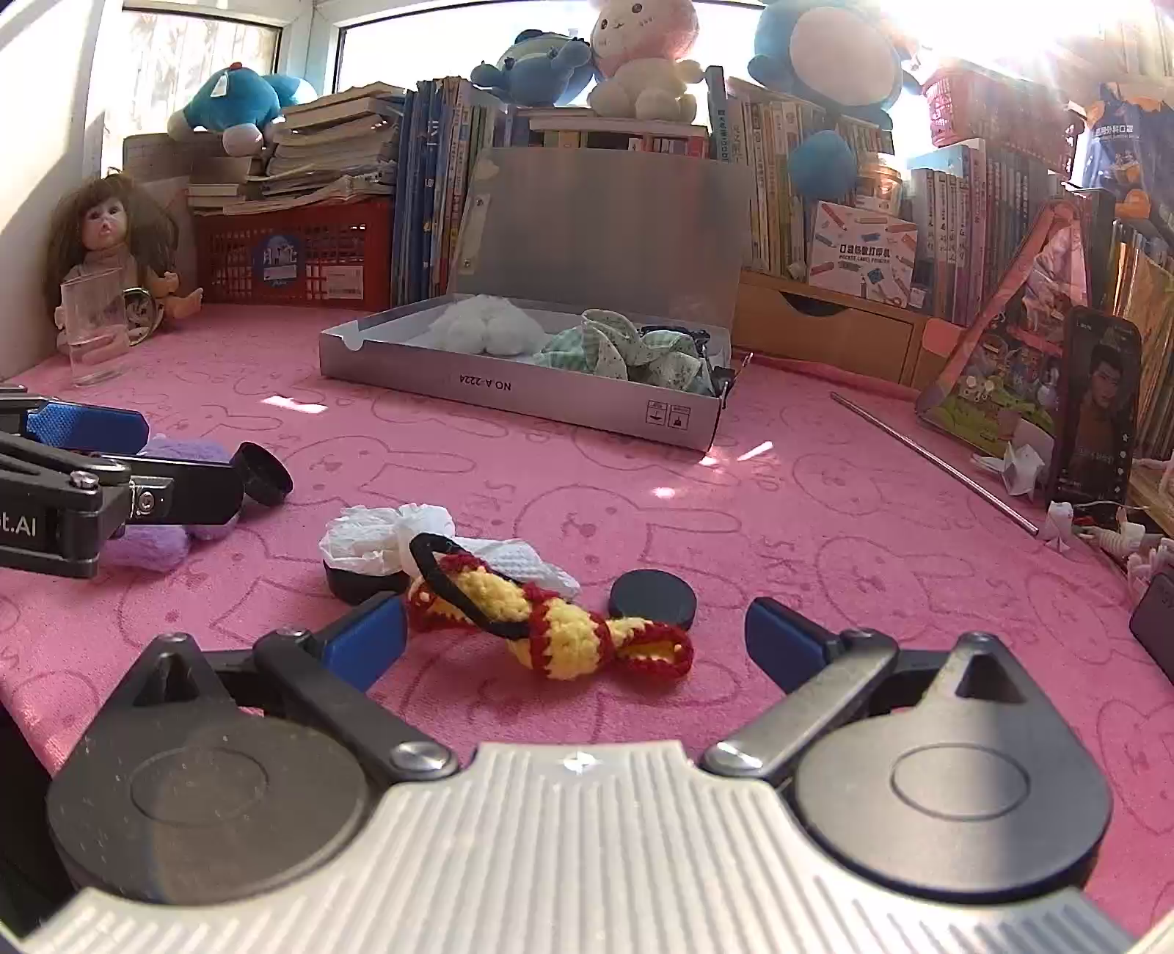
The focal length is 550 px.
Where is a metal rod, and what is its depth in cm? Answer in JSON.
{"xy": [930, 456], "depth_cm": 36.5}
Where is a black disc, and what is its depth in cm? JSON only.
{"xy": [652, 599], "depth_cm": 19.8}
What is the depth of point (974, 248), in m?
0.461
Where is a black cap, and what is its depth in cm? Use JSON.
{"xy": [264, 472], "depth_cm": 23.4}
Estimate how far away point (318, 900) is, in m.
0.032
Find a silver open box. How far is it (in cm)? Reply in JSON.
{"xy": [528, 390], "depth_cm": 34.6}
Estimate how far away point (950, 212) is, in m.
0.450
